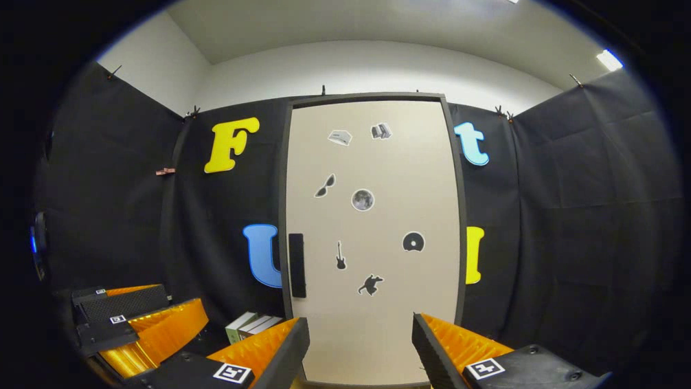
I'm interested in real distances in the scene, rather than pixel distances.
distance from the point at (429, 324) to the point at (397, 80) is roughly 1398 millimetres
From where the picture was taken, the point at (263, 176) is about 889 millimetres away.
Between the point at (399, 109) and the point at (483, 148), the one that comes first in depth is the point at (399, 109).
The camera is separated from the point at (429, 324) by 113 millimetres.
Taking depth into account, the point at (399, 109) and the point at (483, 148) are 754 millimetres apart.
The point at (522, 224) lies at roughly 847 millimetres from the camera.
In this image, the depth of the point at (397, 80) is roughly 1154 millimetres.
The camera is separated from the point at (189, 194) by 878 millimetres.
